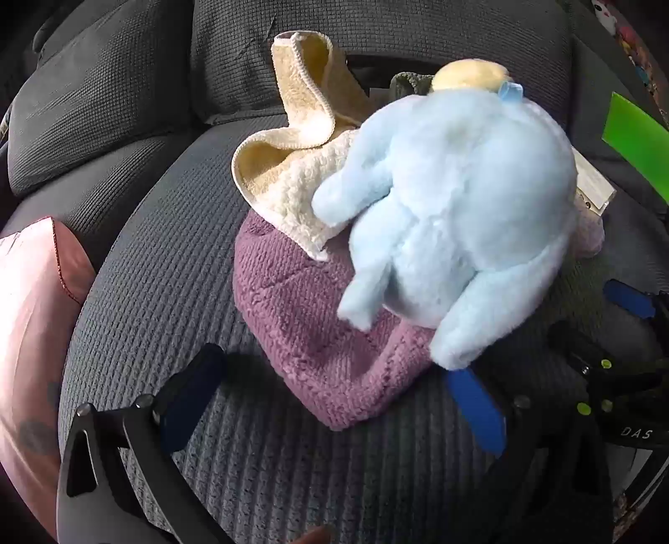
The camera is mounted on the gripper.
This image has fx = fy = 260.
Q1. Distance of the plush at (452, 226) from the lens?
A) 0.01 meters
B) 0.03 meters
C) 0.06 meters
D) 0.14 meters
A1. C)

Q2. Distance of the surface at (310, 411) from the lens?
A) 0.08 meters
B) 0.06 meters
A2. A)

Q3. Distance of the surface at (354, 320) from the lens?
A) 0.08 meters
B) 0.04 meters
C) 0.15 meters
A3. A)

Q4. Distance of the surface at (219, 350) from the lens?
A) 0.10 meters
B) 0.22 meters
C) 0.07 meters
D) 0.15 meters
A4. A)

Q5. Distance of the surface at (177, 93) from the lens?
A) 0.25 meters
B) 0.12 meters
A5. A)

